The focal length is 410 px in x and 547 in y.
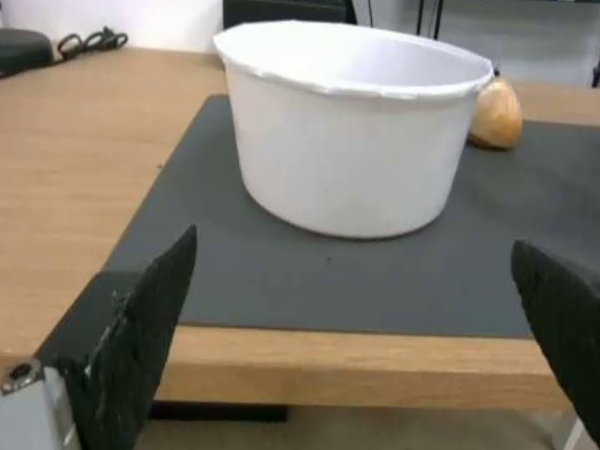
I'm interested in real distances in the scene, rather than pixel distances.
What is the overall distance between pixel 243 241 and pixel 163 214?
7.3cm

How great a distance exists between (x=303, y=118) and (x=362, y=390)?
139mm

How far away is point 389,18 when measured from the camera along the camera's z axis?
283.6 centimetres

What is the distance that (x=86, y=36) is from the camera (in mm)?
800

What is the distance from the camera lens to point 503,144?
19.00 inches

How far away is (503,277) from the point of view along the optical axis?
0.305 meters

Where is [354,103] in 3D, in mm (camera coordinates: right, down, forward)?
(36, -59, 267)

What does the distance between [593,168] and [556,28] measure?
2.949 meters

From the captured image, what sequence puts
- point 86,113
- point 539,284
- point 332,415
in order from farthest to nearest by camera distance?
1. point 332,415
2. point 86,113
3. point 539,284

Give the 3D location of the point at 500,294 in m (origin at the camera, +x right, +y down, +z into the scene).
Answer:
(0.148, 0.038, 0.290)

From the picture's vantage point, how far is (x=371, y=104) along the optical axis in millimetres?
266

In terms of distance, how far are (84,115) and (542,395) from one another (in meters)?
0.524

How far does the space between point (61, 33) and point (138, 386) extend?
0.866 metres

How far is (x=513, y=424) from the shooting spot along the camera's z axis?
116.4cm

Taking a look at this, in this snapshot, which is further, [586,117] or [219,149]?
[586,117]

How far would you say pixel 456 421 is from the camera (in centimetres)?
117.2

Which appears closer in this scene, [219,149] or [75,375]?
[75,375]

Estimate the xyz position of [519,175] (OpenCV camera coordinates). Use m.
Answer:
(0.245, -0.041, 0.443)

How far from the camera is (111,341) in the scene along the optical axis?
8.3 cm

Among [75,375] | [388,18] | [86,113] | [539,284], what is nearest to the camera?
[75,375]

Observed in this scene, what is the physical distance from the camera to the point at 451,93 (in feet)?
0.906

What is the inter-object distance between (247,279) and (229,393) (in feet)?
0.201

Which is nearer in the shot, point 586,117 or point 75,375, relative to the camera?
point 75,375
